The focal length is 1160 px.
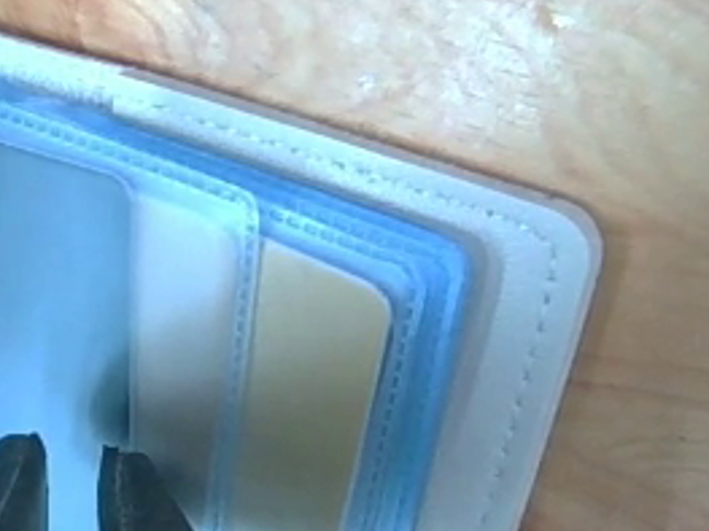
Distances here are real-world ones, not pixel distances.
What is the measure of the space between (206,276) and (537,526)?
46 millimetres

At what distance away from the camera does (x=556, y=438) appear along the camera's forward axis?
128 millimetres

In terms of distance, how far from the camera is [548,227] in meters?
0.117

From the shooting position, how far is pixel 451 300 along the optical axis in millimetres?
122

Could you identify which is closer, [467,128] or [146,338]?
[467,128]

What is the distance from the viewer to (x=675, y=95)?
0.111 meters

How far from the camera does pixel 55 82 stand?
139mm

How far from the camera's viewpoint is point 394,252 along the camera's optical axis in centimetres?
12.3

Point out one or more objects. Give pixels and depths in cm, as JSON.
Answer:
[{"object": "silver card", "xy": [22, 289], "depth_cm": 15.0}, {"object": "tan card", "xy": [322, 389], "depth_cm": 13.4}]

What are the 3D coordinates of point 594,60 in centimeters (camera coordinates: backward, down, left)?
(-11.3, -1.9, -2.1)

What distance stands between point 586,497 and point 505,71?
4.6 centimetres

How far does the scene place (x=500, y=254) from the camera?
0.120 m

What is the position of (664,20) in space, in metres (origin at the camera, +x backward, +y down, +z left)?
(-0.109, -0.021, -0.026)

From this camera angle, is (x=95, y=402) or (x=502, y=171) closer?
(x=502, y=171)

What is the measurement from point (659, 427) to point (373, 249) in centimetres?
3.3

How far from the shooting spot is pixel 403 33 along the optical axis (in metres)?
0.121
